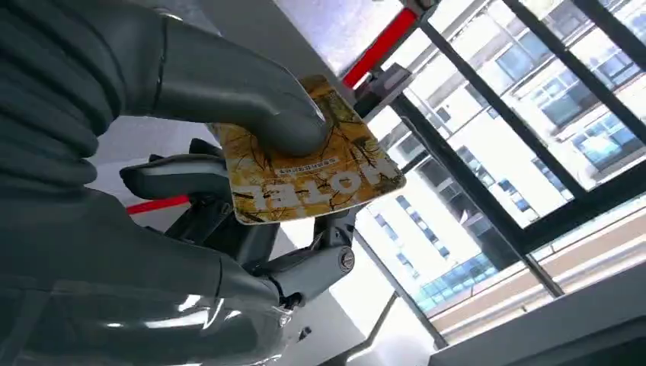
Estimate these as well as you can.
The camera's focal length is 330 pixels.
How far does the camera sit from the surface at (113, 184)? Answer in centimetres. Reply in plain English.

The surface at (113, 184) has a depth from the camera of 216 cm.

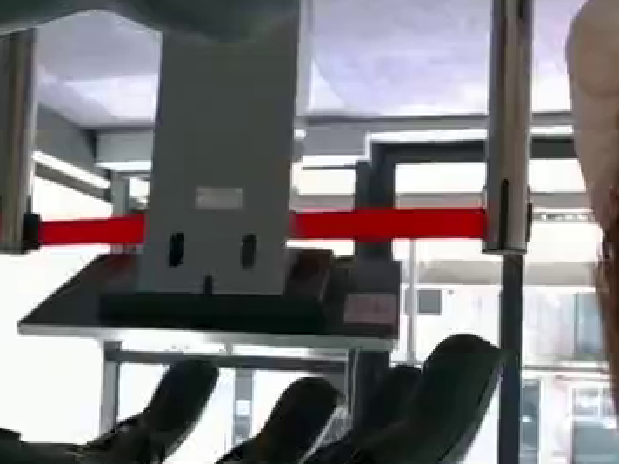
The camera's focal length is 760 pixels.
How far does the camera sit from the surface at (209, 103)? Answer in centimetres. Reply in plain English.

The surface at (209, 103) has a depth from the camera of 107 cm.

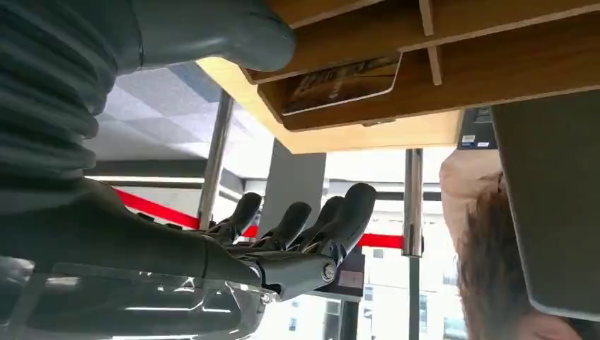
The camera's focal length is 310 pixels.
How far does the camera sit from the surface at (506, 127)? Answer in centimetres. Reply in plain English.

The surface at (506, 127) has a depth from the camera of 18 cm.

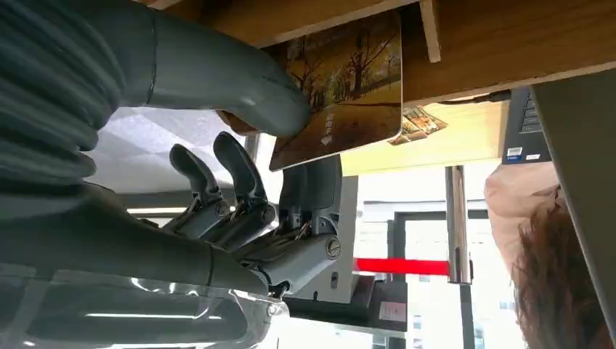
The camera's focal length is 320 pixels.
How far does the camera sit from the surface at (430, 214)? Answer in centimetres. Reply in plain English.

The surface at (430, 214) has a depth from the camera of 320 cm.

